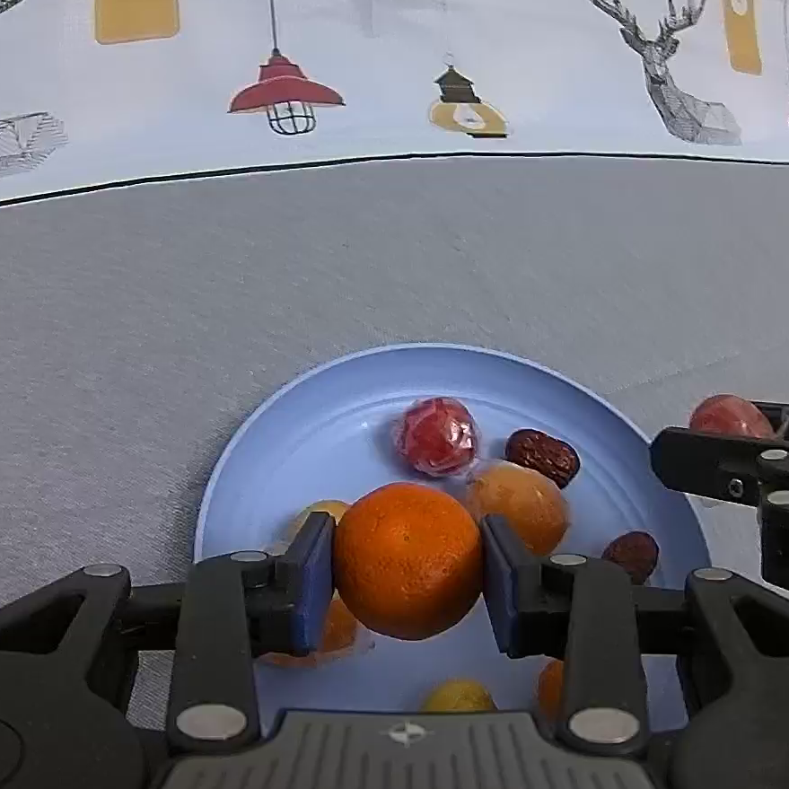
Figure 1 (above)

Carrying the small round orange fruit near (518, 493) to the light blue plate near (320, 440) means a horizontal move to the left in the frame.
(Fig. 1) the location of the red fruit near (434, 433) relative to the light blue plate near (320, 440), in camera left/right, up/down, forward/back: 4.5 centimeters to the right, 0.4 centimeters up and 0.8 centimeters back
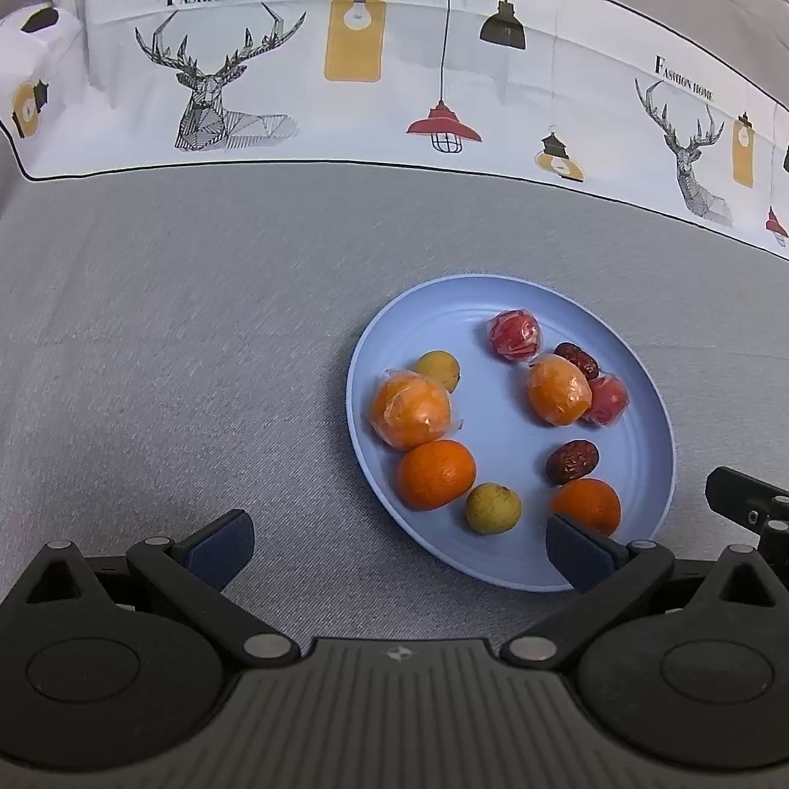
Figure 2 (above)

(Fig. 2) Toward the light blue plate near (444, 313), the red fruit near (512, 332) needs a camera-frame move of 3.9 centimeters to the left, 1.4 centimeters up and 1.6 centimeters forward.
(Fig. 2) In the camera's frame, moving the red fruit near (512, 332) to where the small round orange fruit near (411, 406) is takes 6.2 centimeters to the left, 4.4 centimeters down and 5.5 centimeters back.
